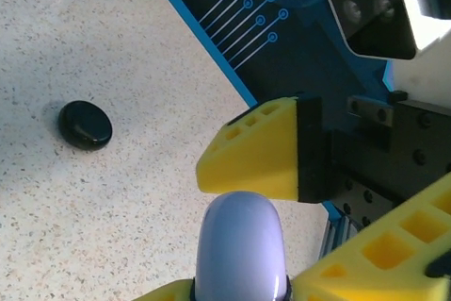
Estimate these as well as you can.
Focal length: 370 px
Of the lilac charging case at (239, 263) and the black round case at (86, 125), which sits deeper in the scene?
black round case
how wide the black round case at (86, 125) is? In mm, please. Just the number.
48
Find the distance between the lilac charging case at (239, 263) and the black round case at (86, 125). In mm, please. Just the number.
288
